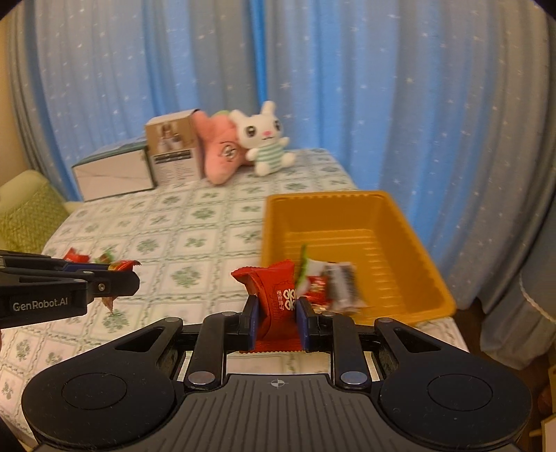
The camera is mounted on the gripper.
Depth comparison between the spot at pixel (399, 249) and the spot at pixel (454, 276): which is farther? The spot at pixel (454, 276).
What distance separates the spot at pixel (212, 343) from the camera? 7.4 cm.
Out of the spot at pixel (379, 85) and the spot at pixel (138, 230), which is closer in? The spot at pixel (138, 230).
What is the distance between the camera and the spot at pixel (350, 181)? 61.1 cm.
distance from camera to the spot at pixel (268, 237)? 35.4 cm.
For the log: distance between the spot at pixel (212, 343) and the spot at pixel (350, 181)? 59.9 cm.
